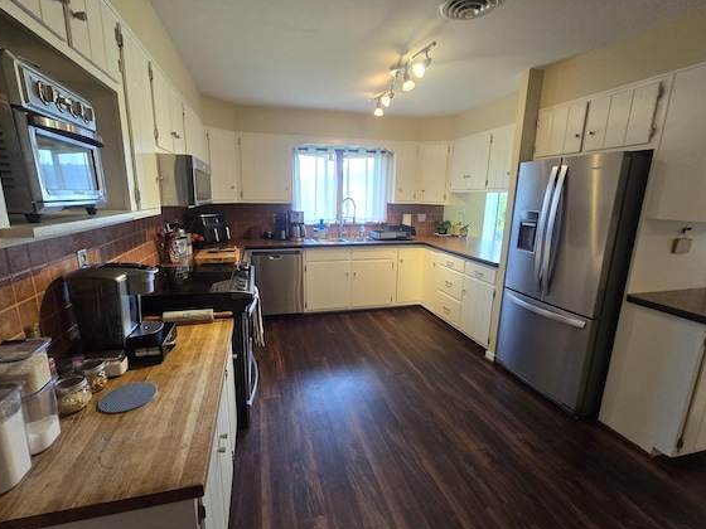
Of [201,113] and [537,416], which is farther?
[201,113]

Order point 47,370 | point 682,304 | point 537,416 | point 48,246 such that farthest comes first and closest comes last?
point 537,416 > point 682,304 > point 48,246 > point 47,370

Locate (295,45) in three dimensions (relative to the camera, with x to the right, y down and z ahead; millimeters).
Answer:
(-408, -1534, 2314)

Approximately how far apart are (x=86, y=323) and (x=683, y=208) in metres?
2.98

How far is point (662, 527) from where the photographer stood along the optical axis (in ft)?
5.01

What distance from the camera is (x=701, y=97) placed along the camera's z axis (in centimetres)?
180

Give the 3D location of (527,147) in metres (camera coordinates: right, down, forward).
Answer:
(1.42, -0.95, 2.74)

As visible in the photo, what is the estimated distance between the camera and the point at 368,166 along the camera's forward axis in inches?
175

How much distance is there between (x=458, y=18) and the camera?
1888 mm

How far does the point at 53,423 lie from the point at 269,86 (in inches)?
124

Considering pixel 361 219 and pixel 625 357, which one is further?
pixel 361 219

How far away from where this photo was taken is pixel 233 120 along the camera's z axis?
3.79 meters

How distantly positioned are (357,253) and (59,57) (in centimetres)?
318

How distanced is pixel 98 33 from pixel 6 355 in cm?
107

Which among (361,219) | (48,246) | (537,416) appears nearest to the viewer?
(48,246)

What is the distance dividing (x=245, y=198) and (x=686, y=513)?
4220mm

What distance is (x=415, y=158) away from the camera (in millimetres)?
4348

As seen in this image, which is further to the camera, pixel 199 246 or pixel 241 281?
pixel 199 246

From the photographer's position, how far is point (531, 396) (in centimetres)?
252

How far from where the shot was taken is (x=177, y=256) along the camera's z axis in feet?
7.84

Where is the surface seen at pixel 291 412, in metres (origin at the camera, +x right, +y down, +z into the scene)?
(-0.42, 1.02, 2.21)

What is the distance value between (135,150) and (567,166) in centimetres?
251

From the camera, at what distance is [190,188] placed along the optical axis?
1948 millimetres
